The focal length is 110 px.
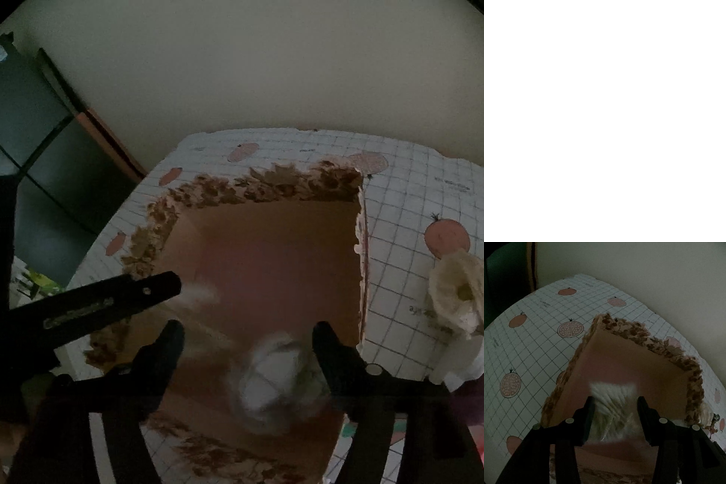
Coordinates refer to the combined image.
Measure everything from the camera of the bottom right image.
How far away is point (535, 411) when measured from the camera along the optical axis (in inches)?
7.21

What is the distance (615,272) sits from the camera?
40.9 cm

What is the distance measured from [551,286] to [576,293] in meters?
0.146

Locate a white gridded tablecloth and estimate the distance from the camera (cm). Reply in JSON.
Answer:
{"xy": [522, 346], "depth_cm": 23.6}

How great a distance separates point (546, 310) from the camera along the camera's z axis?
301mm

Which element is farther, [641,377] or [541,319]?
[541,319]

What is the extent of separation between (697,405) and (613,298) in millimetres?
424

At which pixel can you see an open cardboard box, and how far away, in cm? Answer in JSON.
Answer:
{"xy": [634, 361], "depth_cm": 23.8}

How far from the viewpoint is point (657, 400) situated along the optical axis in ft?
0.753

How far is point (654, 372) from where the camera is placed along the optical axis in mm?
242

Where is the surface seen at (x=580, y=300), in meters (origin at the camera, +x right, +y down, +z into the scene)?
(-0.088, -0.216, 0.344)

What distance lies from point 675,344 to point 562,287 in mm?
492

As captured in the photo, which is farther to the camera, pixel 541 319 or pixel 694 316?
pixel 694 316

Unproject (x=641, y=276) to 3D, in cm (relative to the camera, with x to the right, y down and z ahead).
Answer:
(14.2, -36.9, 35.6)

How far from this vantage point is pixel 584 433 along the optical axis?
7.1 cm

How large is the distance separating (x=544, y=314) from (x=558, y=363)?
0.178m

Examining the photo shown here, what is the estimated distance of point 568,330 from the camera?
279 millimetres

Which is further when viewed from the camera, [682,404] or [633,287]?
[633,287]

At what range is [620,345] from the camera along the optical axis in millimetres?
218
